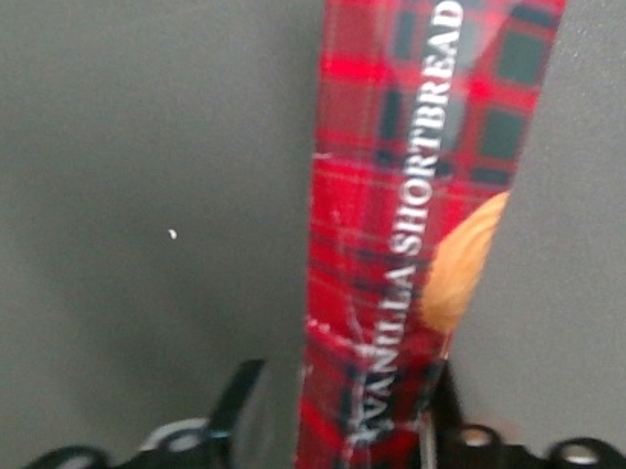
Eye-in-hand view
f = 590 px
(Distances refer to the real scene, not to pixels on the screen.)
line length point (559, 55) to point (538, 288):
8.1 cm.
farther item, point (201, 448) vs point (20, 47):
Point (20, 47).
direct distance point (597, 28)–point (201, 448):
16.9 cm.
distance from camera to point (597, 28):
18.0 cm.
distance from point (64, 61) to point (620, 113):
19.0 cm.
